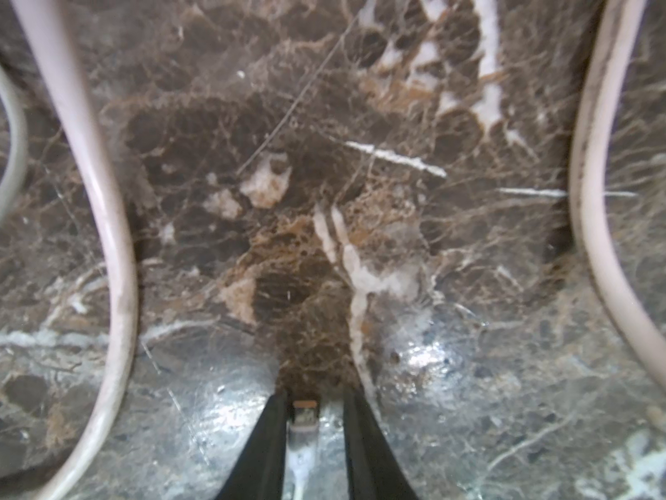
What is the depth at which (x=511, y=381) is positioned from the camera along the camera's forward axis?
0.098 meters

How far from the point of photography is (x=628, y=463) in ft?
0.346

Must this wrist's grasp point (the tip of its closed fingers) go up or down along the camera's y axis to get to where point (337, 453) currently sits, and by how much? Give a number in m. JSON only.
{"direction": "down", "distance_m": 0.018}

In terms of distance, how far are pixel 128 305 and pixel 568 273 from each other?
0.453 feet

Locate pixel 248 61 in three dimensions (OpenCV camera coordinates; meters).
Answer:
(-0.024, -0.050, 0.078)

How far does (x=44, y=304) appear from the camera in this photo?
0.286ft

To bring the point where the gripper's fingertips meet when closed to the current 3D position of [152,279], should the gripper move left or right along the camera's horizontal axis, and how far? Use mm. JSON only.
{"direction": "left", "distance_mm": 53}

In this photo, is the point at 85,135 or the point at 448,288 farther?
the point at 448,288

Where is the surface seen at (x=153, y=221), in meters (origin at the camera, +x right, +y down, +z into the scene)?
(-0.056, -0.008, 0.084)

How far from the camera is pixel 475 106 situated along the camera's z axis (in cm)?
8.2

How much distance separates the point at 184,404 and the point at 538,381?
4.80 inches

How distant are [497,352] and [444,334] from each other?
1.8 cm

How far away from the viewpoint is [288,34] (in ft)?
0.252

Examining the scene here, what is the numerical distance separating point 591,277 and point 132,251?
135 mm

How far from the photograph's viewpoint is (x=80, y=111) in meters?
0.059

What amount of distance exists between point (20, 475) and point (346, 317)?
136 millimetres

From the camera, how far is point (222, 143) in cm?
8.1

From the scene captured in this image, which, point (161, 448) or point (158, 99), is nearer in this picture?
point (158, 99)

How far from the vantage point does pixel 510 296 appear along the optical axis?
0.305ft

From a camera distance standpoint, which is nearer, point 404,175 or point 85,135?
point 85,135

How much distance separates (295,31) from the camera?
77mm

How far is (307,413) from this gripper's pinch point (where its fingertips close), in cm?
0.5

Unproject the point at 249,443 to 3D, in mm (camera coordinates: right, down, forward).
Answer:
(-21, 45, 69)

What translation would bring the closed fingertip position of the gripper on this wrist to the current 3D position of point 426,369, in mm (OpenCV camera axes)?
(37, -13, 1)

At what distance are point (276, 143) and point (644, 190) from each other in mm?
109
